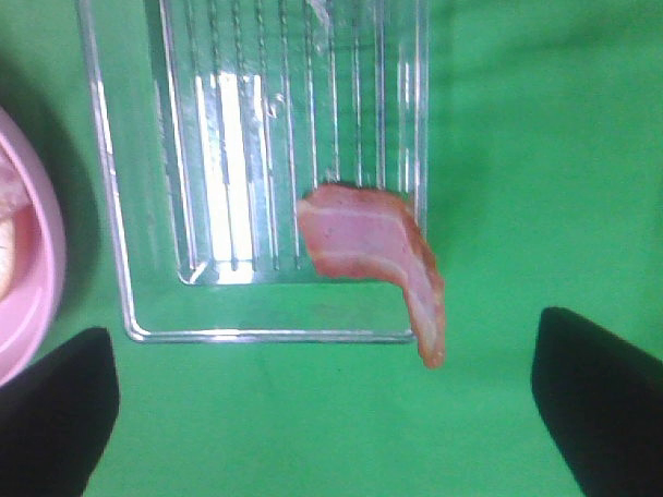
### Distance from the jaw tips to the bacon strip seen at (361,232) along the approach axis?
142 mm.

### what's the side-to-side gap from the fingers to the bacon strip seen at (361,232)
Right by 26 mm.

